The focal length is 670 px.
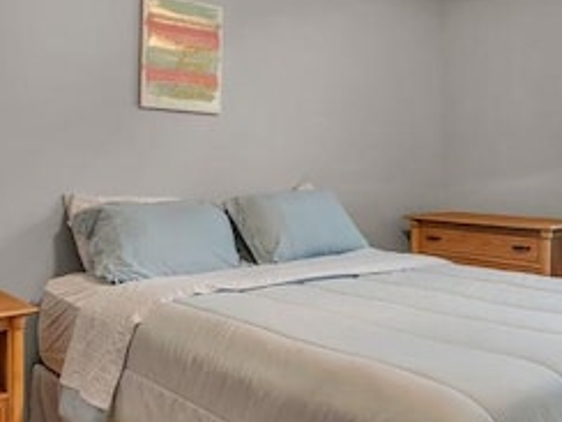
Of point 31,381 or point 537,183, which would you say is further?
point 537,183

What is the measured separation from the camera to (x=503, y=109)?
4200mm

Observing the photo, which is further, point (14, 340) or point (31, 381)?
point (31, 381)

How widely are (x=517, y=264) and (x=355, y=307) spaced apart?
177 cm

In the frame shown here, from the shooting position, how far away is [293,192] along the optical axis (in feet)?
11.1

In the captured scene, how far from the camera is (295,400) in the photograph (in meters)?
1.57

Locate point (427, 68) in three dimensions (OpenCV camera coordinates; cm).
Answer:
(100, -97, 448)

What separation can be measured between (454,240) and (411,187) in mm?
633

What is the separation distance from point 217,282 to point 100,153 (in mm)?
967

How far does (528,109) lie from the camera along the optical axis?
406cm

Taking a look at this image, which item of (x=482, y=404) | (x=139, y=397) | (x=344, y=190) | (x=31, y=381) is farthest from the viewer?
(x=344, y=190)

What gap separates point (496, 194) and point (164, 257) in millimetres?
2422

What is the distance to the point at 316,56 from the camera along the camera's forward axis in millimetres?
3838

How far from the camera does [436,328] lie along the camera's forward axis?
187 centimetres

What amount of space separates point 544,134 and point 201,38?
2.15 meters

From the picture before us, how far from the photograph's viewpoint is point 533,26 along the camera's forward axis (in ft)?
13.2

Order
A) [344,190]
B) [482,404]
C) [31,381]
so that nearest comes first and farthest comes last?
[482,404]
[31,381]
[344,190]

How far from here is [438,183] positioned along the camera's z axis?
180 inches

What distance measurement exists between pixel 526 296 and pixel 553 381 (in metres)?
0.81

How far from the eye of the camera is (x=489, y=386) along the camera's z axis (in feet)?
4.65

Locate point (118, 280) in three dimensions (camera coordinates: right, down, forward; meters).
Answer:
(-0.60, 0.26, 2.60)

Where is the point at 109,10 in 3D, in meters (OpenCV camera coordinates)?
(-0.76, -0.90, 3.04)
